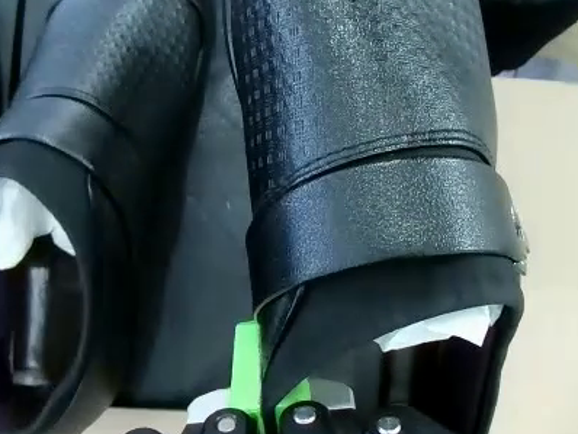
larger camera distance the surface at <282, 51> or the perforated shoe located at <73, 183>: perforated shoe located at <73, 183>
farthest of the surface at <310, 341> and the stand located at <198, 286>: stand located at <198, 286>
depth reading for the surface at <485, 360> (metres): 0.117
